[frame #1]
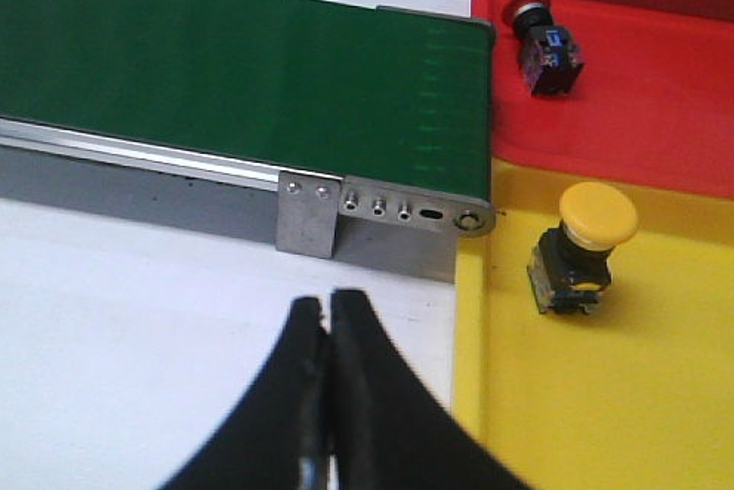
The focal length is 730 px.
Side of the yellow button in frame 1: right.
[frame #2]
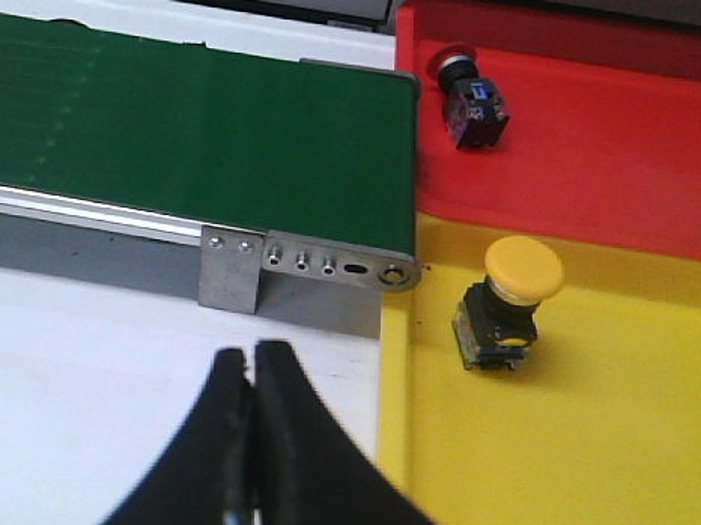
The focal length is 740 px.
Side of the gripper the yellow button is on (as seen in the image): right
